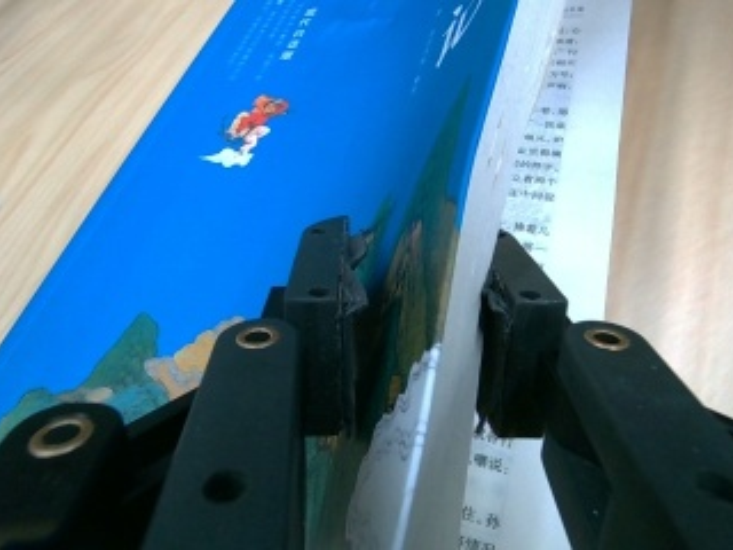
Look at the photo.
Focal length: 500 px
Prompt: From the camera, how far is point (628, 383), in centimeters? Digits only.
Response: 6.5

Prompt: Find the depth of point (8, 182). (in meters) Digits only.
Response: 0.229

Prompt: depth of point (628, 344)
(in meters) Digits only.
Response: 0.073

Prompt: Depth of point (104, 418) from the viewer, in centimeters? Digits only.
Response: 6.2

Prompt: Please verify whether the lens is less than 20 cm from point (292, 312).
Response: Yes.

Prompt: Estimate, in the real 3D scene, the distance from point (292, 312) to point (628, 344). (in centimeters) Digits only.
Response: 5.2

